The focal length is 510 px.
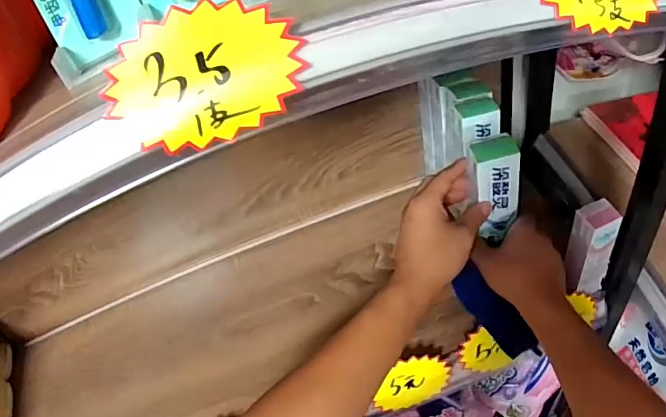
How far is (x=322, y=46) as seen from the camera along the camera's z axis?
252 millimetres

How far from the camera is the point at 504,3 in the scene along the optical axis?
257mm

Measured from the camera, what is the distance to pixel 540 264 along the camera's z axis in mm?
470

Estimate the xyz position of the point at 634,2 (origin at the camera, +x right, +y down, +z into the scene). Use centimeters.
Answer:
(18.5, -14.3, 26.4)

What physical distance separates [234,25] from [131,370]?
1.854ft

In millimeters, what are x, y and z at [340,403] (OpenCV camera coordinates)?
(4, 153, 379)

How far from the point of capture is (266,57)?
9.74 inches

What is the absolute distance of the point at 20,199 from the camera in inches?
9.47

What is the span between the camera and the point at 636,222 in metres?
0.475

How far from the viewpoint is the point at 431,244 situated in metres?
0.462

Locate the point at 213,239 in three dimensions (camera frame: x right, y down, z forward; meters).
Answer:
(-0.177, 0.041, 0.733)

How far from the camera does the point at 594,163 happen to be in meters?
0.702

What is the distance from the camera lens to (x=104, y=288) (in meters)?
0.720

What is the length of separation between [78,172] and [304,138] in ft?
1.481

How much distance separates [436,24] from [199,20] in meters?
0.122

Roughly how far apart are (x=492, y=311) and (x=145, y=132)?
0.388 m
